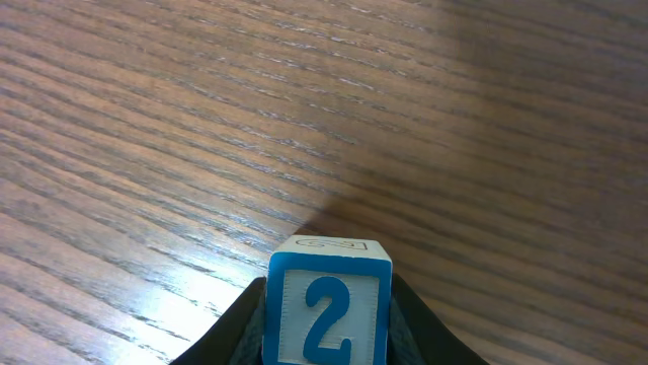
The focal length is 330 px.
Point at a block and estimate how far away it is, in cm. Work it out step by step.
Pixel: (329, 273)
Edge pixels: (267, 298), (388, 306)
Size in pixels = √((388 − 267)² + (306 − 298)²) = 121 px
True size ≈ 2.9 cm
Depth = focal length × true size ÷ size in pixels = 330 × 2.9 ÷ 121 = 7.9 cm
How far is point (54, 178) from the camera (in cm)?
11.6
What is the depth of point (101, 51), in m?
0.117
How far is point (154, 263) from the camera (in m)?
0.113
